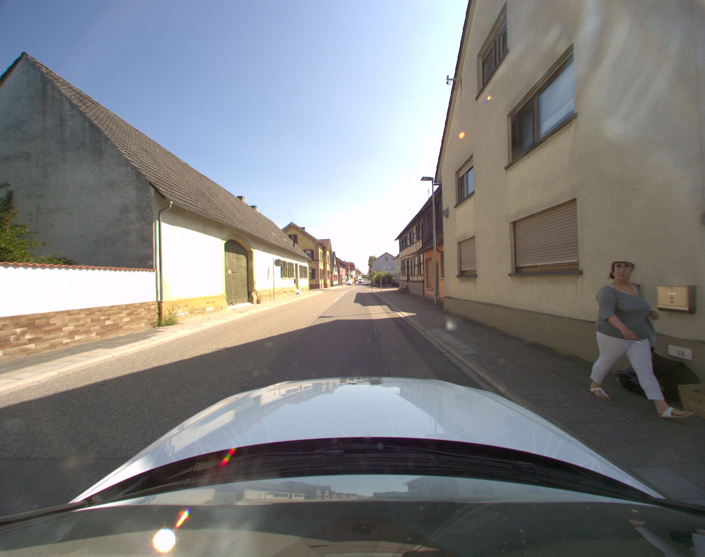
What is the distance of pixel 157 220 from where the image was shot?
9.12m

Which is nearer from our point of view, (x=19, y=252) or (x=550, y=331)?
(x=550, y=331)

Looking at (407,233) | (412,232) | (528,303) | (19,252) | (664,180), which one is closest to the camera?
(664,180)

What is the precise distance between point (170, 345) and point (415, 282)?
1928 centimetres

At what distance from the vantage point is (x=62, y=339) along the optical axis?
6.10 meters

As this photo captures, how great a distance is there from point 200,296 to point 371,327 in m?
8.01

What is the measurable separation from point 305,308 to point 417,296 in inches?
355

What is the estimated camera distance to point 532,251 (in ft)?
19.2

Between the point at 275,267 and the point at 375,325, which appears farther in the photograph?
the point at 275,267

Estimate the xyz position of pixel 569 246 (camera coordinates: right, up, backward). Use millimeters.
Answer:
(3898, 544, -4842)

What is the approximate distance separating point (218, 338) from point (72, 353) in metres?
2.82

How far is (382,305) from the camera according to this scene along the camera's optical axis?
1523 cm

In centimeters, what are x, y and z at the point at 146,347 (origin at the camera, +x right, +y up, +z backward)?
(-521, -172, -650)

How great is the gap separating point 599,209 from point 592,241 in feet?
1.64

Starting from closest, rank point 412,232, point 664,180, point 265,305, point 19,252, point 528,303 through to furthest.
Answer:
1. point 664,180
2. point 528,303
3. point 19,252
4. point 265,305
5. point 412,232

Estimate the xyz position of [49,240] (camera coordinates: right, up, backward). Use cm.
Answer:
(-1086, 127, -930)

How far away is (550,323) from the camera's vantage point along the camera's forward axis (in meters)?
5.14

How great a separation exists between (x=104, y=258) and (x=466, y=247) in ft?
41.6

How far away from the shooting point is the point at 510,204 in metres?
6.49

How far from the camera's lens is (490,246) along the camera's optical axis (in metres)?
7.53

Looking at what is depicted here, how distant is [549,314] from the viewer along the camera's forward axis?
5202 millimetres

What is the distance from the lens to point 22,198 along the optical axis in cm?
943

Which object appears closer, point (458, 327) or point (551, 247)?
point (551, 247)
